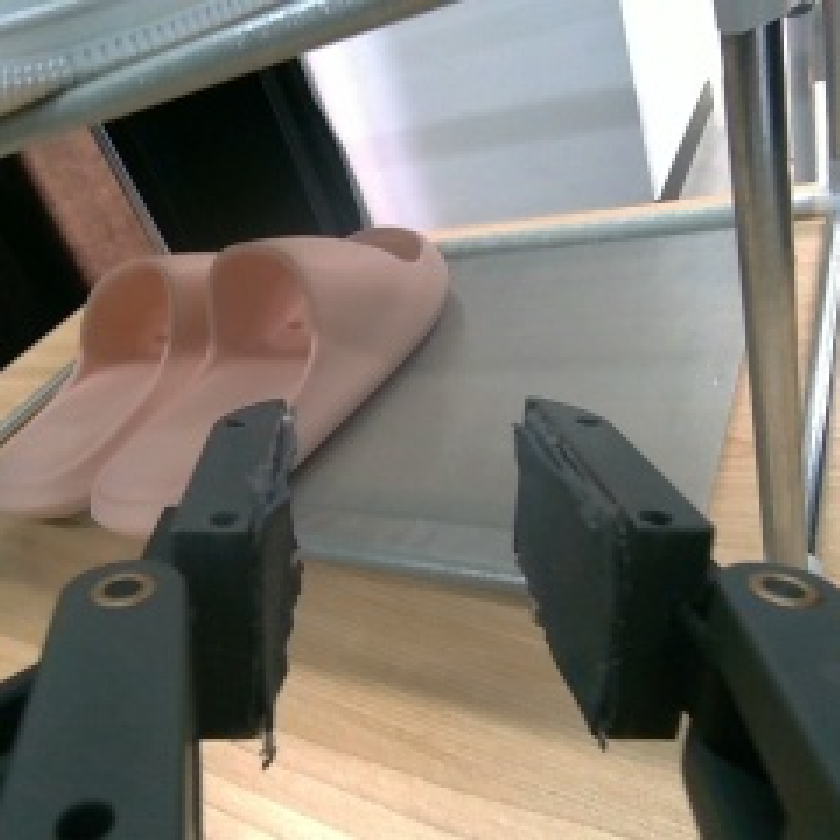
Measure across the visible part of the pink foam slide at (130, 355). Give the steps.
Actual size ≈ 17.0 cm
Opposite edges: (34, 517), (190, 255)
Apparent size = √((190 − 34)² + (517 − 255)²) = 305 px
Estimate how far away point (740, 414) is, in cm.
28.6
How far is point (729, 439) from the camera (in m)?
0.28
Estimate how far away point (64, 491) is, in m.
0.37
